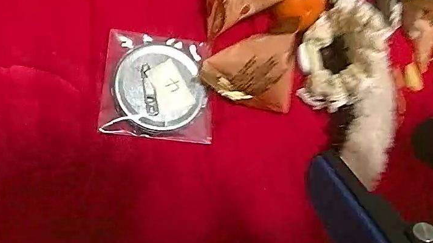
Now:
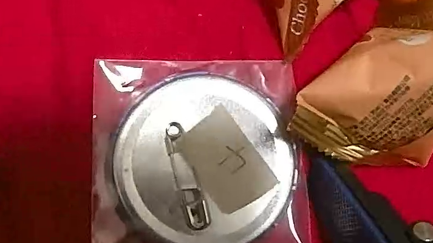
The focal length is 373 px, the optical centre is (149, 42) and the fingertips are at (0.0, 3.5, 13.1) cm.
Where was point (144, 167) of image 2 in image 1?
[129, 82]
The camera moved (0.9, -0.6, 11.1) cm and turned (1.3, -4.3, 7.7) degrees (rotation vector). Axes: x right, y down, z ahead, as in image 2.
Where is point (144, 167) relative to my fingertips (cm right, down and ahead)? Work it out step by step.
Same point in image 1: (129, 82)
Lens distortion: small
Corrected for the turn = (129, 82) rotated by (-1.3, 4.3, -7.7) degrees = (163, 91)
Parallax in y = 91 - 167 = -76 px
Pixels from centre = 91 - 42 = 49 px
Depth = (focal length · move down - pixels from centre · move ahead) / parallax = (373 · (-0.6) - 49 · 11.1) / (-76) = (-223.8 - 543.9) / (-76) = -767.7 / (-76) = 10.1 cm
Right of the camera = (x - centre x) · depth / focal length = (144 - 149) · 10.1 / 373 = -0.1 cm
Down from the camera = (y - centre y) · depth / focal length = (167 - 42) · 10.1 / 373 = 3.4 cm
From the fingertips = (right, down, depth) - fingertips = (-0.1, 3.4, 10.1) - (0.0, 3.5, 13.1) = (-0.1, -0.1, -3.0) cm
Between the fingers? maybe
